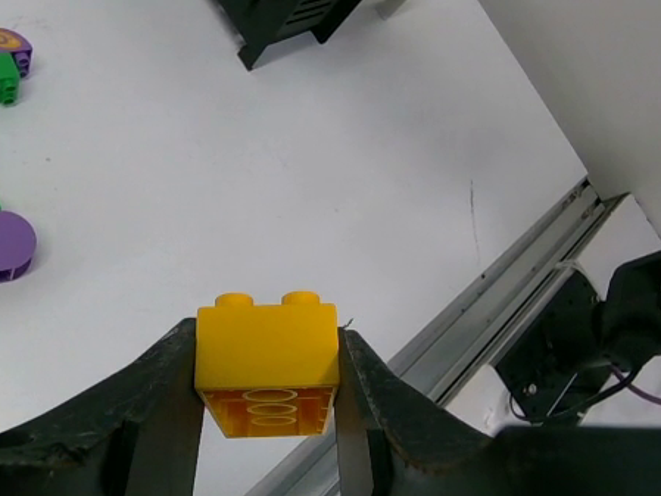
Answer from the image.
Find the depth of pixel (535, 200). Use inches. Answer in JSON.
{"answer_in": 28}
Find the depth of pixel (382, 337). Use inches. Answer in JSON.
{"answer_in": 20}
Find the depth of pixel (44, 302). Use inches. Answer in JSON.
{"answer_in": 15}
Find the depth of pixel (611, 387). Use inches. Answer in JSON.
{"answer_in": 24}
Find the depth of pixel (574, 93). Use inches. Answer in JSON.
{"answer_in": 31}
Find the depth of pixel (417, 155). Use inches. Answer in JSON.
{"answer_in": 24}
